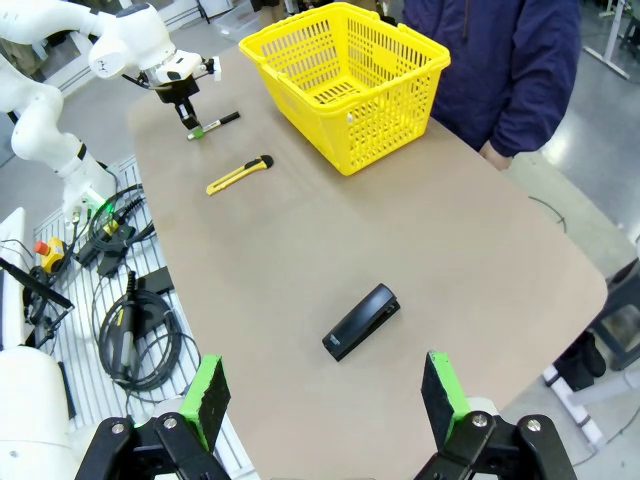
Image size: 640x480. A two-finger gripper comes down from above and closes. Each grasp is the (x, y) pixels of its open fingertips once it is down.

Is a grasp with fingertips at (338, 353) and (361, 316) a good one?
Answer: No

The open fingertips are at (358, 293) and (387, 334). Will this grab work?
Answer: Yes

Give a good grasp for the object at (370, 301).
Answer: [[330, 323], [384, 331]]

